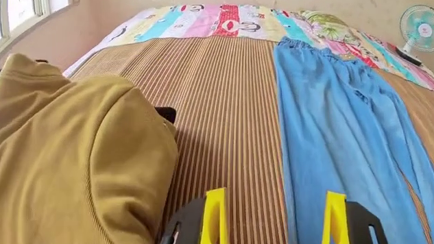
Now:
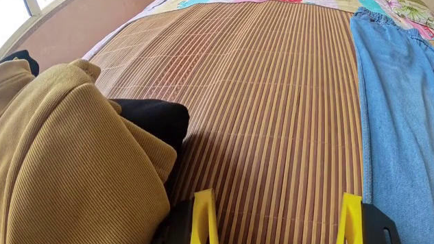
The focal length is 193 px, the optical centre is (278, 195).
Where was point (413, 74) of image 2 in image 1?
[320, 82]
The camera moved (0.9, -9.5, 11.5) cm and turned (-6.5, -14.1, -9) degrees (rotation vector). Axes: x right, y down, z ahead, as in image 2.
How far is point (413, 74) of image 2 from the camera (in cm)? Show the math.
Same point in image 1: (320, 82)
Lens distortion: too large to triangulate
Estimated depth ≈ 27.9 cm
